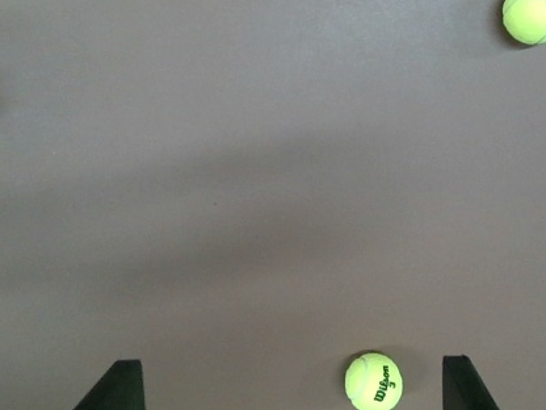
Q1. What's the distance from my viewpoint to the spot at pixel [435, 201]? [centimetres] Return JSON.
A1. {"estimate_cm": 57.4}

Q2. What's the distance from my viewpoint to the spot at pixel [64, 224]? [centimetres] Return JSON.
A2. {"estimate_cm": 62.3}

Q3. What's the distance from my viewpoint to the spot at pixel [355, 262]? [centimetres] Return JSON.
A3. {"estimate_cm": 60.2}

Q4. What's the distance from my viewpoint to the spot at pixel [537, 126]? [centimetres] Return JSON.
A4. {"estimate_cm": 54.1}

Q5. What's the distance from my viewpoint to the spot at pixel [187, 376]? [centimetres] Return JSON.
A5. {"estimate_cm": 65.9}

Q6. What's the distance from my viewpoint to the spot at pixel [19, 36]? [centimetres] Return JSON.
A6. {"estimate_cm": 57.2}

